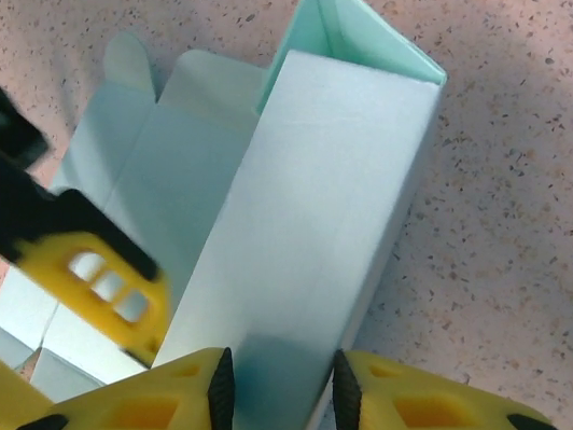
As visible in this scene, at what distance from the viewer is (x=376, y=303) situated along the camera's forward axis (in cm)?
18.5

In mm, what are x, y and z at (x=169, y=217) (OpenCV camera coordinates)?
(-60, 1, 215)

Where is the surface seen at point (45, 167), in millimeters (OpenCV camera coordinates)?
(-141, -28, 243)

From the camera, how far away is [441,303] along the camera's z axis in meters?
0.179

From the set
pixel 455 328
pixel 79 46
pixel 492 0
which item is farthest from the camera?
pixel 79 46

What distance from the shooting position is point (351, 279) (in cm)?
9.7

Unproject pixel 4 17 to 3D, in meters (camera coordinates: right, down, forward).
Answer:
(-0.189, -0.132, 0.276)

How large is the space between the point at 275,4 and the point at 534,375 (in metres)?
0.214

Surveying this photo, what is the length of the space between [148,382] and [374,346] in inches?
5.05

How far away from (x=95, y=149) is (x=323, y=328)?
0.193m

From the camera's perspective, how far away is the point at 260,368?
95 millimetres

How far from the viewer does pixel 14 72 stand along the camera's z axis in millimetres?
264

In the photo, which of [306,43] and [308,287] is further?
[306,43]

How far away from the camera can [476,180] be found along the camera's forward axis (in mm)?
186

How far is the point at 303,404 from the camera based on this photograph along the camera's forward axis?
0.092 meters

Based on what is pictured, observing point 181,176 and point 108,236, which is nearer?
point 108,236

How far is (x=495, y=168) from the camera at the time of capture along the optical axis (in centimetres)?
18.5

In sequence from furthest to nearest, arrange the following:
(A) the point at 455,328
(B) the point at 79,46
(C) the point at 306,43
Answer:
(B) the point at 79,46, (A) the point at 455,328, (C) the point at 306,43

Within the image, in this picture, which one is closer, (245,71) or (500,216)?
(500,216)

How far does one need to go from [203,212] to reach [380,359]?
14.5cm

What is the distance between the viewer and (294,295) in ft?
0.319

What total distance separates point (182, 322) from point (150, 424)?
31 mm

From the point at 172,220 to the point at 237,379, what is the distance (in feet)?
0.438
